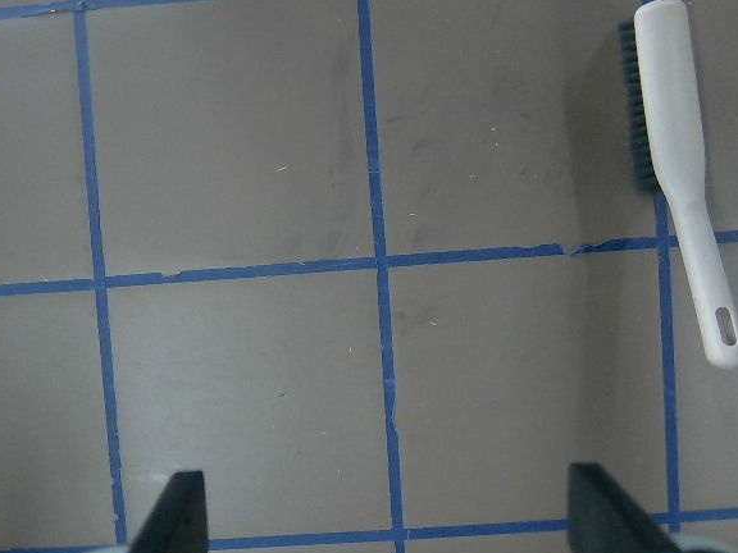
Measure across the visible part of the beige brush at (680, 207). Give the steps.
Physical size ≈ 26.7 cm
Opposite edges: (646, 4), (706, 356)
Size in the image = √((706 − 646)² + (356 − 4)²) = 357 px
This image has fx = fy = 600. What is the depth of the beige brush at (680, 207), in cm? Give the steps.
Depth = focal length × physical size ÷ size in the image = 600 × 26.7 ÷ 357 = 44.9 cm
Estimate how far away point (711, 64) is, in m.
0.49
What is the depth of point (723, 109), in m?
0.49
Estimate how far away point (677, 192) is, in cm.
44.6
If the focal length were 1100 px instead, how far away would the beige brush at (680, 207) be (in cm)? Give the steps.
Depth = focal length × physical size ÷ size in the image = 1100 × 26.7 ÷ 357 = 82.3 cm
